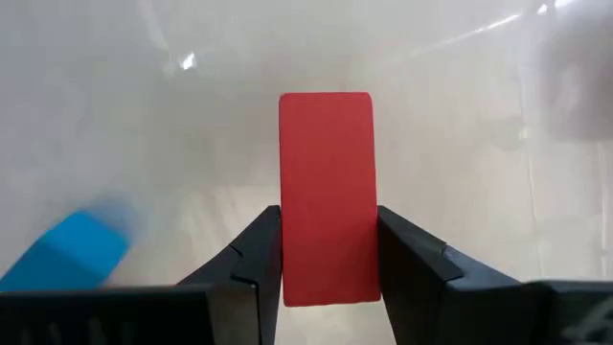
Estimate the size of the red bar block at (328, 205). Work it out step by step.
Actual size ≈ 6.2 cm
Endpoints: (324, 92), (332, 304)
Size in the image = √((332 - 324)² + (304 - 92)²) = 212 px
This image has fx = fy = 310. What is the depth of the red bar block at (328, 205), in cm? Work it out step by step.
Distance from the camera = focal length · actual size / size in the image = 310 · 6.2 / 212 = 9.1 cm
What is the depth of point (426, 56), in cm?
16.0
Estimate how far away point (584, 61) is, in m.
0.18
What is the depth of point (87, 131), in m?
0.14
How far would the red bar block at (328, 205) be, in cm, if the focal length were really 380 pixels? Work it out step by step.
Distance from the camera = focal length · actual size / size in the image = 380 · 6.2 / 212 = 11.1 cm
